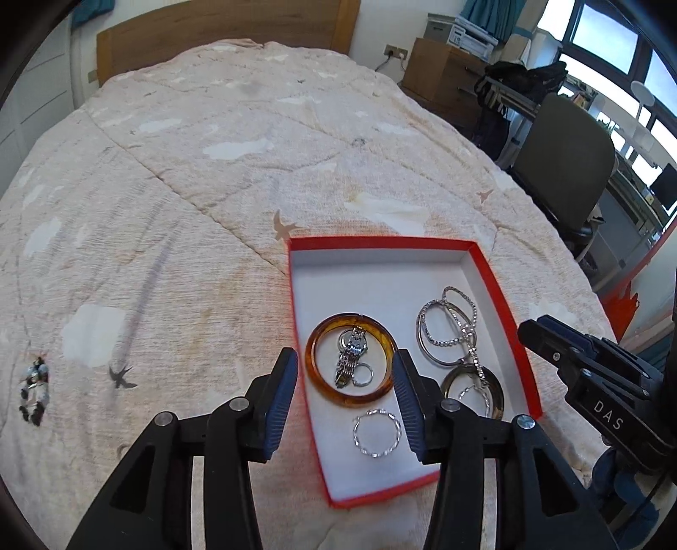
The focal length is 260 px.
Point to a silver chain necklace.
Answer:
(468,334)

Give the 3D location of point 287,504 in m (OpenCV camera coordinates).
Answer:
(-0.039, 0.147, 0.128)

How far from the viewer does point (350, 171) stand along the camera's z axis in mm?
356

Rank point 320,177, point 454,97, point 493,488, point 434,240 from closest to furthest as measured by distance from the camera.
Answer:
point 493,488, point 434,240, point 320,177, point 454,97

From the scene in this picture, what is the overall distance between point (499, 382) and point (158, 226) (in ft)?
1.29

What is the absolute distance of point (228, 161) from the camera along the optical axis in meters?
0.32

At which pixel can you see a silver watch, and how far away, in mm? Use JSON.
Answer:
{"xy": [350, 358], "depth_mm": 202}

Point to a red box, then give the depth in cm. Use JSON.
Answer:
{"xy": [504, 305], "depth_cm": 22.9}

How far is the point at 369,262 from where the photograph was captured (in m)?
0.25

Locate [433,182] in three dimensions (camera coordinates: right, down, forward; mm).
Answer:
(145, -173, 383)

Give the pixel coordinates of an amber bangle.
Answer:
[326,381]

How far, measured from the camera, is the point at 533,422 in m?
0.06

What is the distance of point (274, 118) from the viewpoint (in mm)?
438

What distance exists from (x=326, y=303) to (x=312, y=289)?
18 mm

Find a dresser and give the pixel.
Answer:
(440, 72)

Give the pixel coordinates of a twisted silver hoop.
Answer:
(377, 433)

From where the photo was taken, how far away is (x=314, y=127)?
1.444 feet

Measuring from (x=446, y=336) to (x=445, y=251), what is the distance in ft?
0.30

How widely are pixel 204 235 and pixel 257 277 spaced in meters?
0.08

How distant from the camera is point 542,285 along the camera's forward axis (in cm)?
29.5

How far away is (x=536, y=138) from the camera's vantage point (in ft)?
2.26

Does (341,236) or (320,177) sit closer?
(341,236)

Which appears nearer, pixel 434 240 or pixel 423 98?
pixel 434 240
